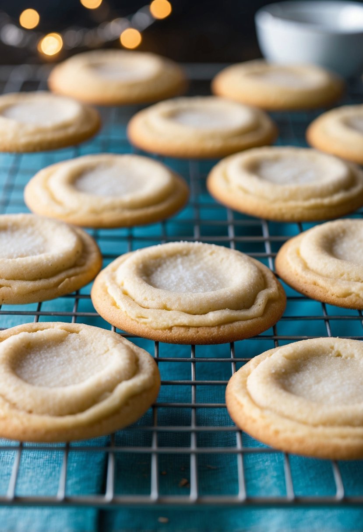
Q1. How long does the cookie near x=188, y=295 measure from end to end (centimetres)? Tell me briefly.
A1. About 8 cm.

